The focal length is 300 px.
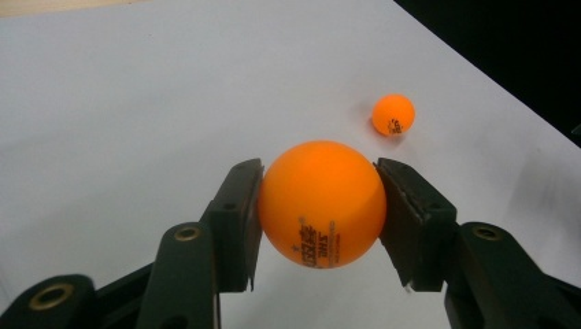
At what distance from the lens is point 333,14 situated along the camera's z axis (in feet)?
1.321

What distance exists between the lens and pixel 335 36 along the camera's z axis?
0.374 meters

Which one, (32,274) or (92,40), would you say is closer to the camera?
(32,274)

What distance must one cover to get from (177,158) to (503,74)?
843mm

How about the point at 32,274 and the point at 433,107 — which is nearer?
the point at 32,274

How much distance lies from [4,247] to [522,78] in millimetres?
944

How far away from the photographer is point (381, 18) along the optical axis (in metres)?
0.441

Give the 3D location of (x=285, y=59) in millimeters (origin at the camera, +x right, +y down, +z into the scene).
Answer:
(-5, -112, 317)

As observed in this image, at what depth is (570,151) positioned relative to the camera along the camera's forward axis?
402mm

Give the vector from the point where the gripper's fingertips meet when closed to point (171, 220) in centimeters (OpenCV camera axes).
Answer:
(-8.6, 2.8, 7.7)

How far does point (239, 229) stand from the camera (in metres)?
0.071

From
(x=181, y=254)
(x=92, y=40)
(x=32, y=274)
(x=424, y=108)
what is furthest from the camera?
(x=424, y=108)

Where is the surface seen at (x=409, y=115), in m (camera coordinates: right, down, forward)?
(0.110, -0.045, 0.275)

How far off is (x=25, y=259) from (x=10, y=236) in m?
0.016

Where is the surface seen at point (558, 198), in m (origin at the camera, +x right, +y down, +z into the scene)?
(0.307, 0.038, 0.339)

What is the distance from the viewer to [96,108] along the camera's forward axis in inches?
8.48

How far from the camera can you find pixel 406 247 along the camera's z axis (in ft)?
0.243

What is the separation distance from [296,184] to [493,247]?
4.4cm

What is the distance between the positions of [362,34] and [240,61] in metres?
0.192

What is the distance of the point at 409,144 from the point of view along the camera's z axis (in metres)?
0.306

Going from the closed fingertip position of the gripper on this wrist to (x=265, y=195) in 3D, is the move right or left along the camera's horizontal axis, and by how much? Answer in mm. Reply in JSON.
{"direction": "left", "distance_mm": 17}

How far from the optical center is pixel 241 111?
259mm

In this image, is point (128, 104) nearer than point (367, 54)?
Yes

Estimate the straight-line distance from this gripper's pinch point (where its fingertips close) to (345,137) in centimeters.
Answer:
17.7

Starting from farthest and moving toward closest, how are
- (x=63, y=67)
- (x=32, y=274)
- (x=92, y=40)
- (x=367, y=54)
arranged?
(x=367, y=54)
(x=92, y=40)
(x=63, y=67)
(x=32, y=274)

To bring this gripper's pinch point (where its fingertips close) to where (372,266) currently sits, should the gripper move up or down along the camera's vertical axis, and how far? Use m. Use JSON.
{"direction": "down", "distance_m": 0.068}

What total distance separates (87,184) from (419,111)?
1.075 feet
